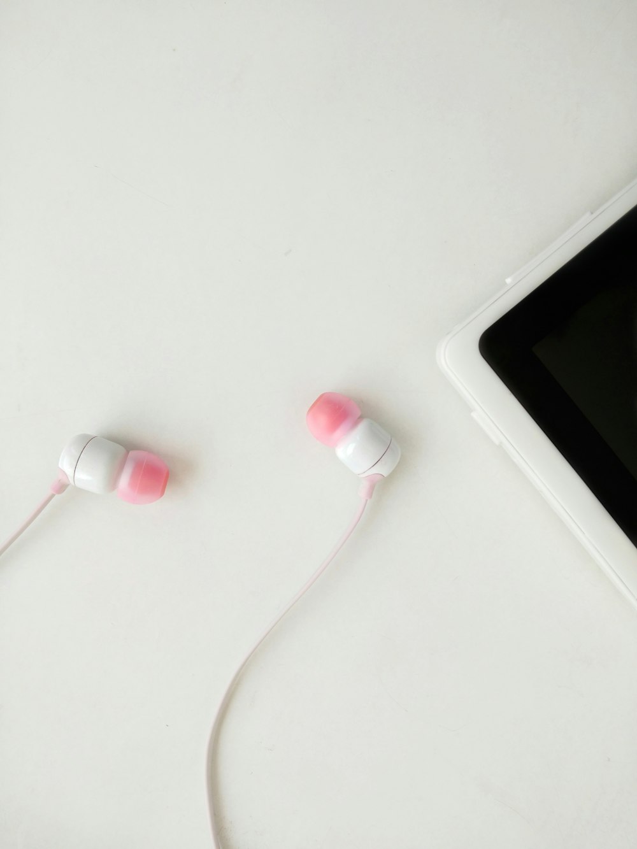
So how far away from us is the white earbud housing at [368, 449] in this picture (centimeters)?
about 17.1 cm

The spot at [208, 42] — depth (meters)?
about 0.183 m

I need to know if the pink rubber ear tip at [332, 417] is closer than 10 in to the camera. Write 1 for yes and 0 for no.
1

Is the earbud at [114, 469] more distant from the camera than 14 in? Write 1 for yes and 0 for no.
0

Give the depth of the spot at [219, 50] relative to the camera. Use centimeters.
about 18.3 cm

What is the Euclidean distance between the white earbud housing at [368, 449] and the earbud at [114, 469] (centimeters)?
about 5.6 cm

